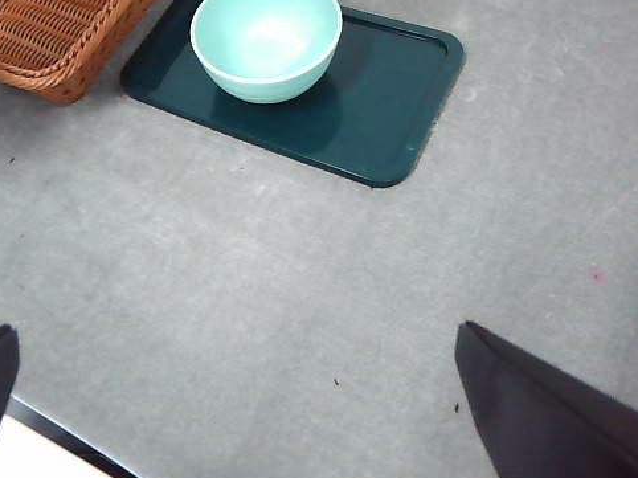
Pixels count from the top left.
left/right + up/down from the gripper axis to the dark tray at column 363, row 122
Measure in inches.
right 4.0 and down 1.7
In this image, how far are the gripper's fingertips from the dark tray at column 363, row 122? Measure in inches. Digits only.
14.9
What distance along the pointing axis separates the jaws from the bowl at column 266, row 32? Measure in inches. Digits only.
16.8
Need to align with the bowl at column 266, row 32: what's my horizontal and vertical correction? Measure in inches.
right 1.0 and up 0.8
